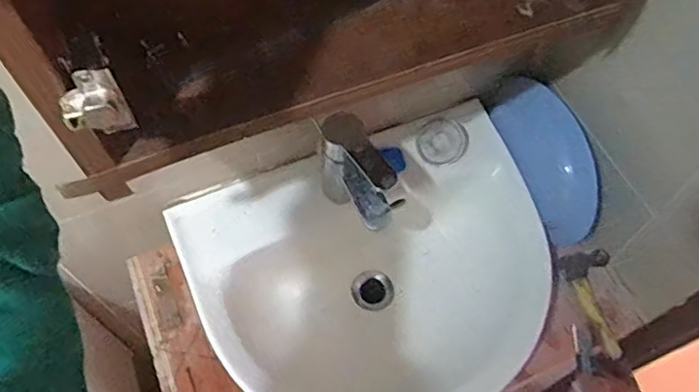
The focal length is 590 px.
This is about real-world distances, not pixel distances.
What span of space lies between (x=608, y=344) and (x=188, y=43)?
617 millimetres

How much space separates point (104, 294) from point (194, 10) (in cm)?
56.8

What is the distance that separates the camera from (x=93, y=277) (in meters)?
0.911

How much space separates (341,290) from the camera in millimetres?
853

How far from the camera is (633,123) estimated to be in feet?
2.252

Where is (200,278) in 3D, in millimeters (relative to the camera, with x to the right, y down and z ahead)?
(-188, 105, 737)

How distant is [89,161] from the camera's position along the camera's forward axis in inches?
17.42

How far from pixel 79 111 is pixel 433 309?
1.847 ft

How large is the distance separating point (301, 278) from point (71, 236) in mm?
359

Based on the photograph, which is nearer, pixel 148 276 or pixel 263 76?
pixel 263 76

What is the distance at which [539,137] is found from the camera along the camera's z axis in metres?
0.786

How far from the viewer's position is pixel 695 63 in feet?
1.888

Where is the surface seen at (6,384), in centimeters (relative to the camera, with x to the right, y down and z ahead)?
(-13.5, 7.4, 23.1)

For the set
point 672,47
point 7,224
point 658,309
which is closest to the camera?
point 7,224

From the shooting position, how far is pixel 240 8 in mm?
528

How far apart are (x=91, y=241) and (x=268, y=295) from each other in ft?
0.989

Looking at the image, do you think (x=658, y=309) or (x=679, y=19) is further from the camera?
(x=658, y=309)

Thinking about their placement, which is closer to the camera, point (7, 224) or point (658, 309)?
point (7, 224)

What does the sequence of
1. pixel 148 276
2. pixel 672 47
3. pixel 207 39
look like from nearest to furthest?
pixel 207 39
pixel 672 47
pixel 148 276

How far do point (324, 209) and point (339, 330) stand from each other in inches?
7.46

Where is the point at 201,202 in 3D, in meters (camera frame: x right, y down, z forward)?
(-0.198, 0.008, 0.783)

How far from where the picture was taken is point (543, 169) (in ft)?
2.585

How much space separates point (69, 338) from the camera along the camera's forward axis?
0.266 m
